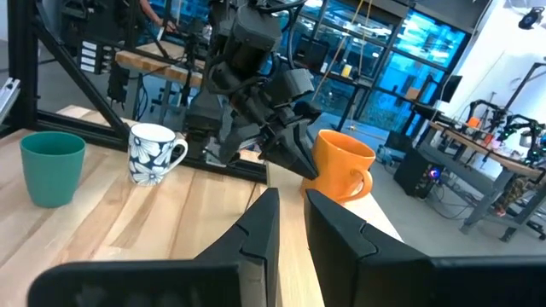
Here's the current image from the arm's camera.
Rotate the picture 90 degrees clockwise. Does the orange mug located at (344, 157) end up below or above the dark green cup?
below
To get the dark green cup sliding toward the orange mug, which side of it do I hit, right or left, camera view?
left
